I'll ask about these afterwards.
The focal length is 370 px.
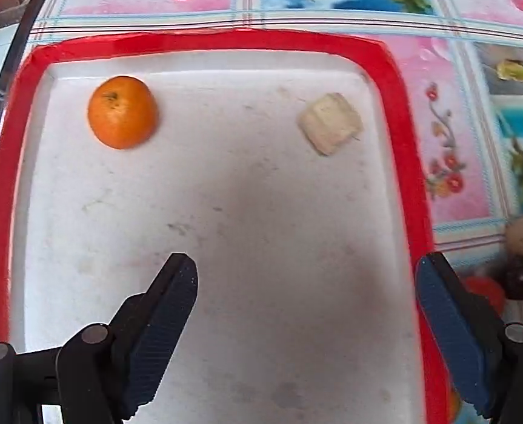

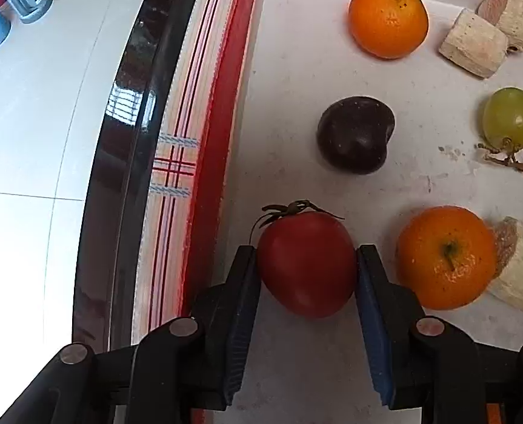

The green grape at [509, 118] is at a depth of 12.1 cm.
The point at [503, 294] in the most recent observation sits 11.2 cm from the camera.
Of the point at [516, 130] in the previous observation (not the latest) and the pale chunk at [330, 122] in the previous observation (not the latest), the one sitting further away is the point at [516, 130] in the previous observation (not the latest).
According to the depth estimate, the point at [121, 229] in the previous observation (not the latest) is 17.6 cm from the camera.
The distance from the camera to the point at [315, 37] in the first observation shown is 17.8 cm.
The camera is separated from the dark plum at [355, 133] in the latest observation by 12.0 cm.
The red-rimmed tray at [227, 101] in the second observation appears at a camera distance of 12.7 cm.
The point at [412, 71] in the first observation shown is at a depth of 20.7 cm.
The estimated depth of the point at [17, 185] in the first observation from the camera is 16.5 cm.
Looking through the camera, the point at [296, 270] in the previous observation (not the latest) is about 17.4 cm away.
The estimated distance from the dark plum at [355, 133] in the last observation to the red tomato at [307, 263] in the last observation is 4.7 cm.
